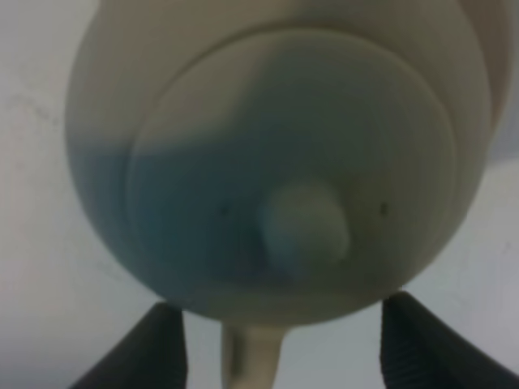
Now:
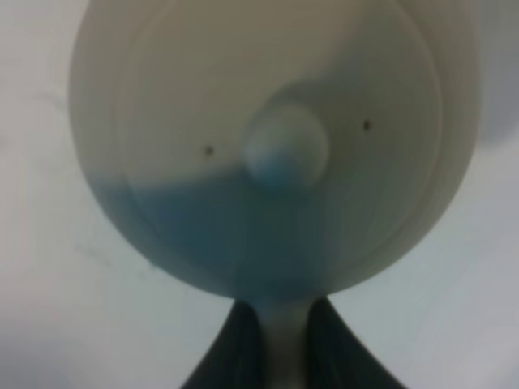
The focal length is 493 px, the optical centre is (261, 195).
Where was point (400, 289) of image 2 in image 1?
[459, 267]
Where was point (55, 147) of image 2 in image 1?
[33, 150]
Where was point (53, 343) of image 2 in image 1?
[76, 357]
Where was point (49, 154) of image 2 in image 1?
[28, 159]
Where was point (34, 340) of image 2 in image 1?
[55, 356]
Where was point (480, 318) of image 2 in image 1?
out of view
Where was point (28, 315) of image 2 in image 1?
[44, 332]
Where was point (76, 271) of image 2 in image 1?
[85, 282]
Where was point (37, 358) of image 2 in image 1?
[62, 373]
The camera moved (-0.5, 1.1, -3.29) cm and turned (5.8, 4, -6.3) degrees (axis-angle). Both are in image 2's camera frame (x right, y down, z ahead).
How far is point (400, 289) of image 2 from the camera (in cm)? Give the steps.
Match in image 1: (459, 267)
Lens distortion: small
With the camera's turn undone = (459, 267) rotated by (-5.8, -4, 6.3) degrees = (412, 336)
Shift in y = 336 - 289 = 47 px
Pixels from centre = 336 - 195 = 141 px
Depth = (focal length × move down - pixels from centre × move ahead) / shift = (493 × 1.1 - 141 × (-3.29)) / 47 = (542.3 - (-463.89)) / 47 = 1006.19 / 47 = 21.4 cm
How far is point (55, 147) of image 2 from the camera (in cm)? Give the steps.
Match in image 1: (33, 150)
Lens distortion: small
With the camera's turn undone = (33, 150) rotated by (-5.8, -4, 6.3) degrees = (-5, 172)
Shift in x = -5 - 55 = -60 px
Pixels from centre = -5 - 261 = -266 px
Depth = (focal length × move right - pixels from centre × move ahead) / shift = (493 × (-0.5) - (-266) × (-3.29)) / (-60) = (-246.5 - 875.14) / (-60) = -1121.64 / (-60) = 18.7 cm
